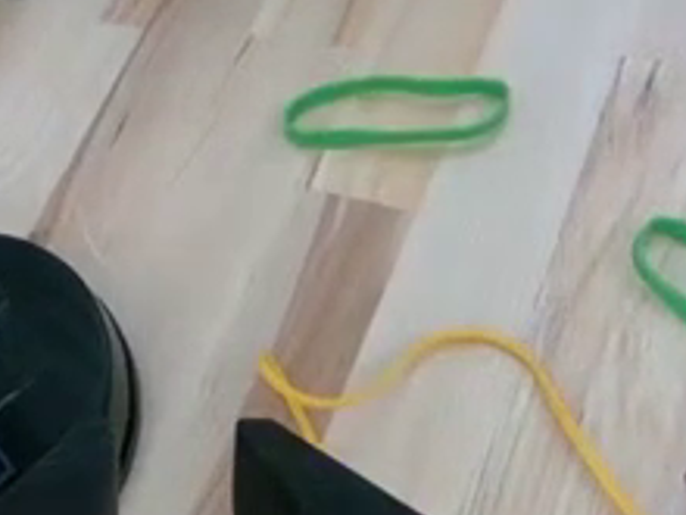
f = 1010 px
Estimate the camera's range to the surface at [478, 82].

37.4 centimeters

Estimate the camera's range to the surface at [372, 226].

35.0 centimeters

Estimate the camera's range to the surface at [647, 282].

32.9 centimeters

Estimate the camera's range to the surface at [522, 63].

37.8 centimeters

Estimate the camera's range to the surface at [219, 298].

34.2 centimeters

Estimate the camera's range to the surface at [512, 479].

30.3 centimeters

